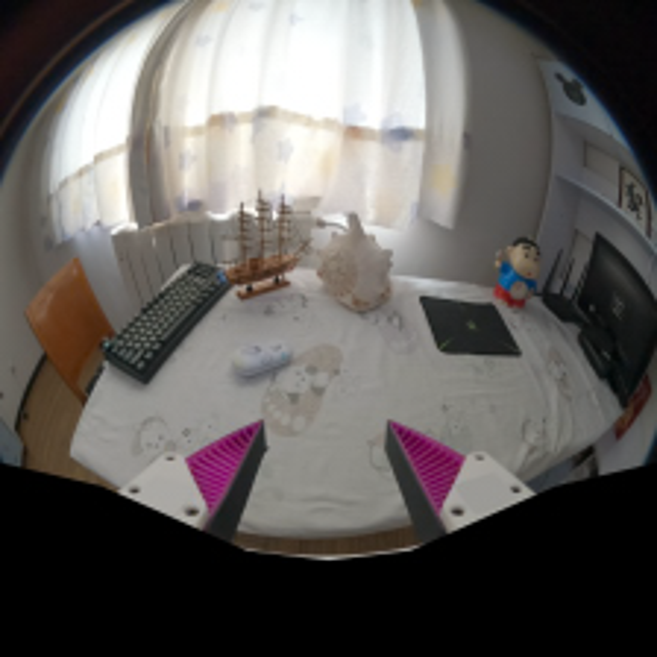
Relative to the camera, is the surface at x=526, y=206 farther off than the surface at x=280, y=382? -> yep
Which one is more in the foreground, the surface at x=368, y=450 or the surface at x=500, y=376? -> the surface at x=368, y=450
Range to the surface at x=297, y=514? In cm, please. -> 24.4 centimetres
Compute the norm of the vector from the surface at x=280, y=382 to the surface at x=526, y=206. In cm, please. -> 112.7 centimetres
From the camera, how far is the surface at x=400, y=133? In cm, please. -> 53.6 centimetres
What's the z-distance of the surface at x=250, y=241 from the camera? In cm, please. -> 48.7 centimetres
